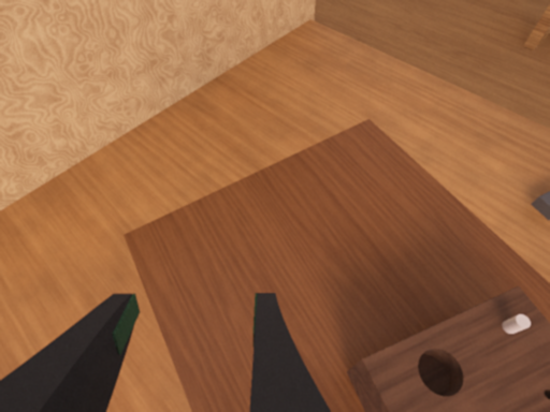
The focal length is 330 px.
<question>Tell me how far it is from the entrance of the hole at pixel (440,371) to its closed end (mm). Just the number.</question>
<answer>25</answer>
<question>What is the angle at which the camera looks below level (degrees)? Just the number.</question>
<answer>57</answer>
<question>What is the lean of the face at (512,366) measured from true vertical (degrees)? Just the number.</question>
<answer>90</answer>
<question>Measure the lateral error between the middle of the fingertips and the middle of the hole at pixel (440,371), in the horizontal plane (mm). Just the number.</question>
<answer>149</answer>
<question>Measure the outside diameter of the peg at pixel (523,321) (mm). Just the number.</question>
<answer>10</answer>
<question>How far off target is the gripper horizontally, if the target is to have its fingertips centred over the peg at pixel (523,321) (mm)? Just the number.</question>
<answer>212</answer>
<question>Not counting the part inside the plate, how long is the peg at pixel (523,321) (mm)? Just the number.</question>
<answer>19</answer>
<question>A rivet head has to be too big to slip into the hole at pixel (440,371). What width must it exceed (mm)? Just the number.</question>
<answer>32</answer>
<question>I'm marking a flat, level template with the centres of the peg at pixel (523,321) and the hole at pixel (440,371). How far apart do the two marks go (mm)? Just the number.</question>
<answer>69</answer>
